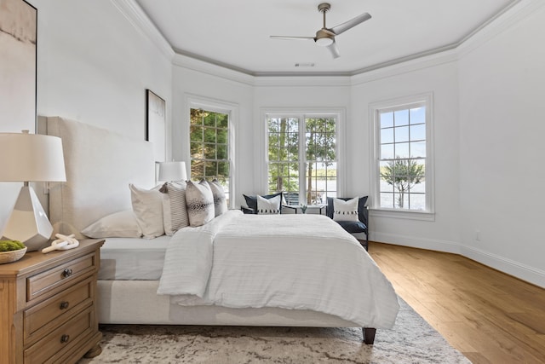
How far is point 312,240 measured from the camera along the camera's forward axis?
199 cm

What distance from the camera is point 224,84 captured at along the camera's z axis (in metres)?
5.05

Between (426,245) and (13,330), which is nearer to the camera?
(13,330)

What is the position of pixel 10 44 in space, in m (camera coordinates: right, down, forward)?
(-1.57, -0.82, 1.76)

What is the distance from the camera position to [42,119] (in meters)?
2.01

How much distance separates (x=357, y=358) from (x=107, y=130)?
2589 millimetres

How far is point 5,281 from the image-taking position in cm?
123

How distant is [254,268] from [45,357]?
1.13 metres

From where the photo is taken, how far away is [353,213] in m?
4.73

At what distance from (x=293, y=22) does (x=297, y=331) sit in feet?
11.5

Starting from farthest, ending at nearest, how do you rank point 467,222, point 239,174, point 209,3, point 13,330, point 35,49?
point 239,174 → point 467,222 → point 209,3 → point 35,49 → point 13,330

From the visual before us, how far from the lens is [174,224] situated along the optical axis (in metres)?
2.24

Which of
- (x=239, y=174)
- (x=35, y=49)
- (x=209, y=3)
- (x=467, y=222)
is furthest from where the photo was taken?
(x=239, y=174)

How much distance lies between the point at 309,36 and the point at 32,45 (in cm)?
327

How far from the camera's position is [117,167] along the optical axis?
105 inches

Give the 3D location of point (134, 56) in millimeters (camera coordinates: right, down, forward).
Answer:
(-1552, -1413, 3320)

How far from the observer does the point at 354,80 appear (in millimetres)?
5340

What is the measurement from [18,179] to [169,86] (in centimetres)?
325

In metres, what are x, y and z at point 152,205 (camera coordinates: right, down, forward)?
(-0.93, 0.18, 2.26)

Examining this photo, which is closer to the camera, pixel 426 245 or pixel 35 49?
pixel 35 49

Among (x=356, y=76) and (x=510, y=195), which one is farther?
(x=356, y=76)

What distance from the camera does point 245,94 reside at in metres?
5.30

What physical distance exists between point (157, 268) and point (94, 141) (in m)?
1.16
